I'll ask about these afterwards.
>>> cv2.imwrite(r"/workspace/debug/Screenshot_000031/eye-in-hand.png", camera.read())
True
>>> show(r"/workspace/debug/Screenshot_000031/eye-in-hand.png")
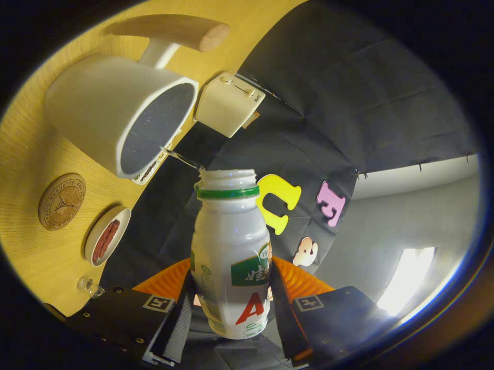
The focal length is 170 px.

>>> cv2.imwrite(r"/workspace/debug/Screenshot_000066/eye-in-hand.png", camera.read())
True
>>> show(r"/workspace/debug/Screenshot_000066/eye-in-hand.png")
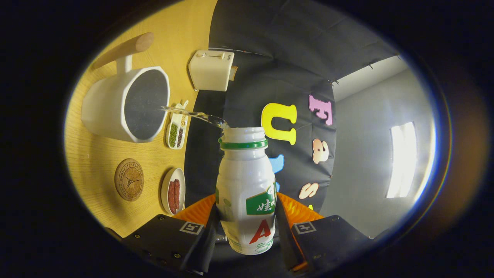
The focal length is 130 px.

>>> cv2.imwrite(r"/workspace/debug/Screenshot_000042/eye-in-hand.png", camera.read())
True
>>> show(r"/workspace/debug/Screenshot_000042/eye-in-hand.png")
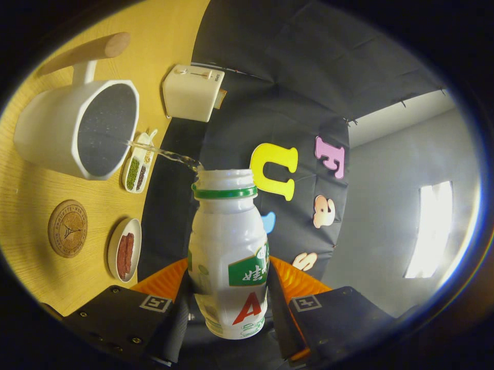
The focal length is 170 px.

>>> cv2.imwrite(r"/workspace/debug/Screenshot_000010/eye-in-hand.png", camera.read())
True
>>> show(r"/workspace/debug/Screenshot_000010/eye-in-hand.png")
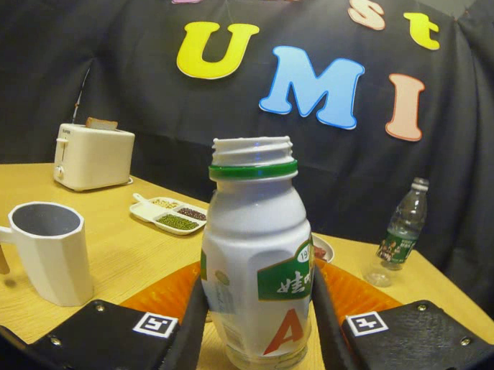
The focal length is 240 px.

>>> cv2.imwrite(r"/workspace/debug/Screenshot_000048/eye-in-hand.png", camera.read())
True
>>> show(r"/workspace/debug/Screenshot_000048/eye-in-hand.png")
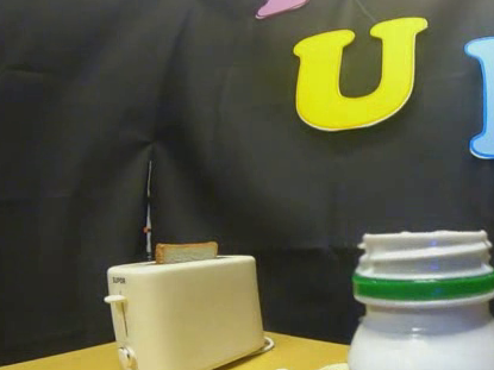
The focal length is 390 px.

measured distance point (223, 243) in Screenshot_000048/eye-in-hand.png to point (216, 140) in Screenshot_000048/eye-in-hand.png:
35 centimetres
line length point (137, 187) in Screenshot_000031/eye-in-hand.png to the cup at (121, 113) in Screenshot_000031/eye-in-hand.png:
47 centimetres
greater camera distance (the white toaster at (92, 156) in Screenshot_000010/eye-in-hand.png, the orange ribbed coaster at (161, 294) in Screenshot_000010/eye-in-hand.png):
the white toaster
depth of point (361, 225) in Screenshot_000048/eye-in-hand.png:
78 centimetres
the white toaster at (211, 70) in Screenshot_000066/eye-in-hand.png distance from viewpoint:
39 centimetres
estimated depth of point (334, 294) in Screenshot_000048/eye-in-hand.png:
80 centimetres
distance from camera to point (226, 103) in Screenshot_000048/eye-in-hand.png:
118 centimetres
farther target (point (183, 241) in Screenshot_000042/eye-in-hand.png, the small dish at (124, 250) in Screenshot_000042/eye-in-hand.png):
point (183, 241) in Screenshot_000042/eye-in-hand.png
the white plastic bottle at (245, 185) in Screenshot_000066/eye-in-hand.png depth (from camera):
9 centimetres
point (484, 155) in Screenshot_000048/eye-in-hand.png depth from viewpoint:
63 centimetres
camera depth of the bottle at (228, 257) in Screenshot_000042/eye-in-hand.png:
9 centimetres
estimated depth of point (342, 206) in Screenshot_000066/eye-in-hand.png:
137 centimetres
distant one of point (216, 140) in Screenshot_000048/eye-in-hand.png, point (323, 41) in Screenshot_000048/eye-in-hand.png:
point (216, 140) in Screenshot_000048/eye-in-hand.png
